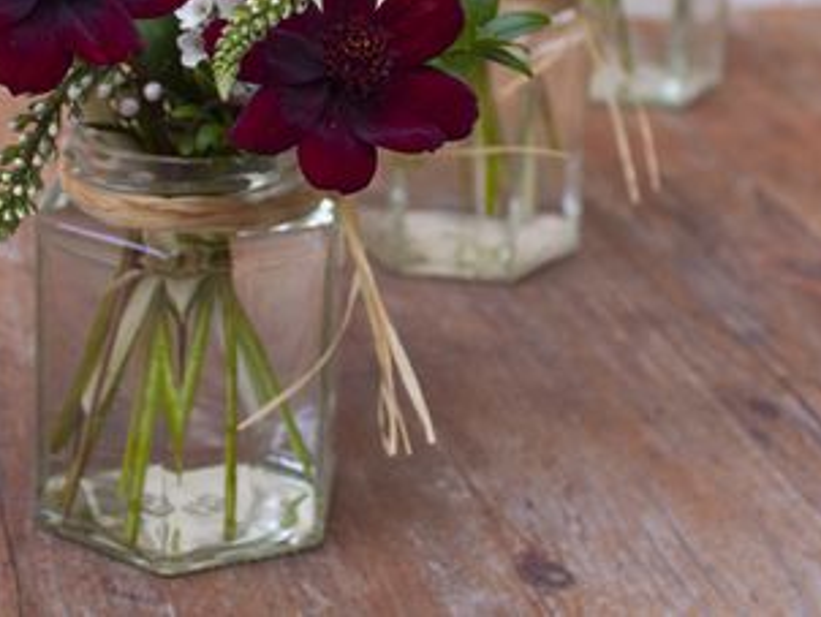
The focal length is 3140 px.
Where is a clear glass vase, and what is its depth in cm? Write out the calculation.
Position in the image: (183, 357)
Opposite edges: (178, 161), (194, 569)
Size in the image = √((194 - 178)² + (569 - 161)²) = 408 px
Physical size ≈ 9.2 cm
Depth = focal length · physical size / size in the image = 3140 · 9.2 / 408 = 70.8 cm
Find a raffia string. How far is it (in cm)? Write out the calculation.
Position in the image: (265, 218)
Opposite edges: (63, 167), (433, 430)
Size in the image = √((433 - 63)² + (430 - 167)²) = 454 px
Physical size ≈ 9.9 cm
Depth = focal length · physical size / size in the image = 3140 · 9.9 / 454 = 68.5 cm
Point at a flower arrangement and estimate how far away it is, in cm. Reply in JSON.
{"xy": [142, 39], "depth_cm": 66.5}
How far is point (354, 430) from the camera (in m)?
0.785
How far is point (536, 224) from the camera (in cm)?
91.4
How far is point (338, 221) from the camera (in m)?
0.727
